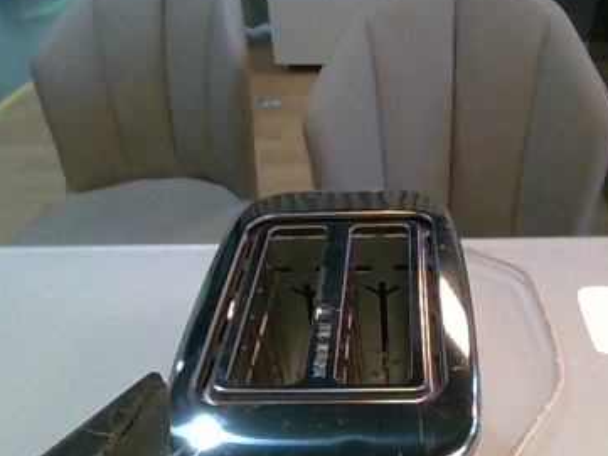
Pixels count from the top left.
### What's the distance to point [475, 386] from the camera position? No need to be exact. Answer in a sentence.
In this image, the depth of point [475, 386] is roughly 312 mm.

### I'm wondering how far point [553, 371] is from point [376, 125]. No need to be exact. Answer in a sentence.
Point [376, 125] and point [553, 371] sit about 620 mm from each other.

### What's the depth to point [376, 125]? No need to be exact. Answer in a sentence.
Point [376, 125] lies at roughly 1103 mm from the camera.

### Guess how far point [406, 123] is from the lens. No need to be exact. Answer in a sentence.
Point [406, 123] appears at a camera distance of 1106 mm.

